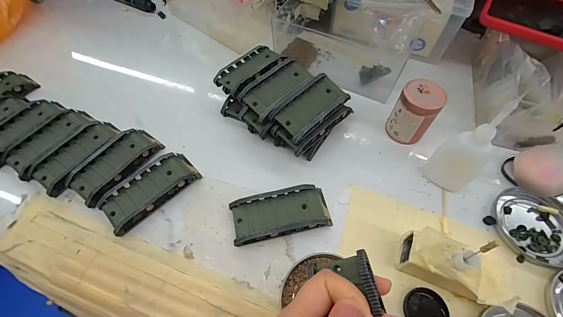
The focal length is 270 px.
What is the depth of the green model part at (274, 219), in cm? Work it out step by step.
Opposite edges: (234, 223), (325, 203)
True size ~ 9.5 cm
Size in the image = sqrt((325 - 234)**2 + (223 - 203)**2) = 93 px
Depth = focal length * true size / size in the image = 270 * 9.5 / 93 = 27.6 cm
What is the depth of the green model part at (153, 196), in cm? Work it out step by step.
Opposite edges: (108, 219), (188, 160)
True size ~ 10.6 cm
Size in the image = sqrt((188 - 108)**2 + (219 - 160)**2) = 99 px
Depth = focal length * true size / size in the image = 270 * 10.6 / 99 = 28.9 cm
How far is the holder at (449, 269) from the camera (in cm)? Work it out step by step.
Opposite edges: (399, 247), (519, 298)
True size ~ 11.3 cm
Size in the image = sqrt((519 - 399)**2 + (298 - 247)**2) = 130 px
Depth = focal length * true size / size in the image = 270 * 11.3 / 130 = 23.5 cm
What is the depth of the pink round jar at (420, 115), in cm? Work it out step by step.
Opposite edges: (434, 82), (392, 139)
True size ~ 8.2 cm
Size in the image = sqrt((434 - 392)**2 + (139 - 82)**2) = 71 px
Depth = focal length * true size / size in the image = 270 * 8.2 / 71 = 31.2 cm
